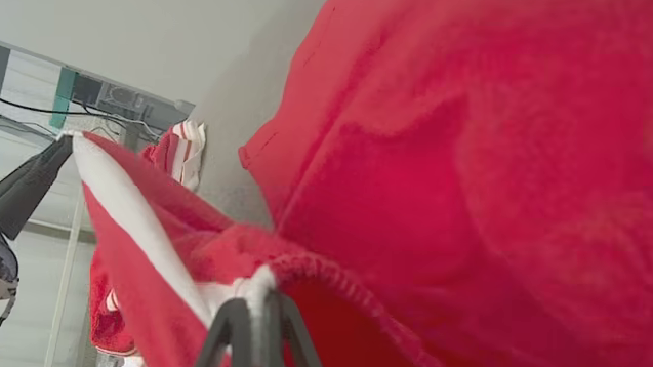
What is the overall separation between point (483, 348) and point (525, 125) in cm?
7.2

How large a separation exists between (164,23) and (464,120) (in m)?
0.82

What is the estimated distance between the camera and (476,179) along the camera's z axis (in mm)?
182

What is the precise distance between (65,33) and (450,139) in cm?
96.6

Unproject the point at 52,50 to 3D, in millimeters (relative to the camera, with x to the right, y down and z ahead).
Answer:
(-556, -273, 1006)

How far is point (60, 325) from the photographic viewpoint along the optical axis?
6.990 ft

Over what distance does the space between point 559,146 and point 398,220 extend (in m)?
0.07

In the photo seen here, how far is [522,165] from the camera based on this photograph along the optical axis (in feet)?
0.56

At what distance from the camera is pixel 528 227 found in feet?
0.53

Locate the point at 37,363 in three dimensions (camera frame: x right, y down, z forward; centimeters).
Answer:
(-130.5, 80.1, 202.9)

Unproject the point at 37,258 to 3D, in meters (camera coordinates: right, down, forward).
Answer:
(-1.335, 0.333, 2.147)

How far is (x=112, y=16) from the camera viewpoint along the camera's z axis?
2.941 ft

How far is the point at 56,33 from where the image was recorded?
3.133 feet

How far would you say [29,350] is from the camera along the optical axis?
203.3 centimetres

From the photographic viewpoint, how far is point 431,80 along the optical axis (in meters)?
0.21

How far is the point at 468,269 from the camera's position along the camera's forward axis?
0.18 m

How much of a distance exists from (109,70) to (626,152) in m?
1.08
